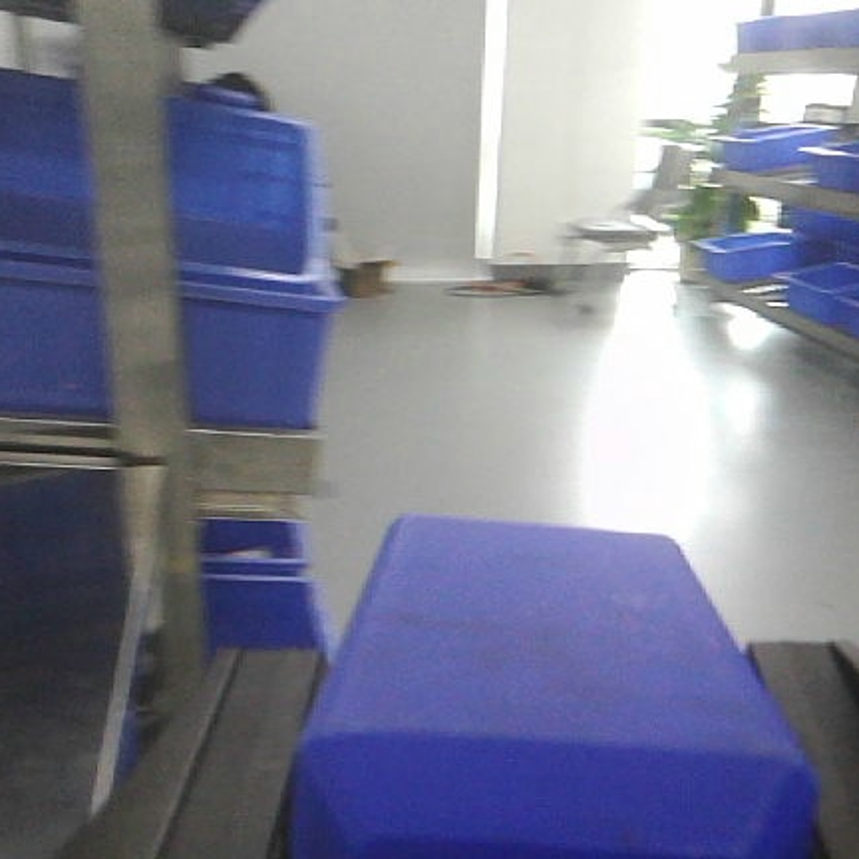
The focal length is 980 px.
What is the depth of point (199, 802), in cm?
8.5
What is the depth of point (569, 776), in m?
0.08
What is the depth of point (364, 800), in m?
0.07
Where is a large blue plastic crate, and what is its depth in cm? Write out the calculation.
Pixel: (549, 764)
Edge pixels: (303, 735), (792, 735)
Span in pixels = 792 - 303 = 489 px
Physical span ≈ 4.0 cm
Depth = focal length × physical span / span in pixels = 980 × 4.0 / 489 = 8.0 cm
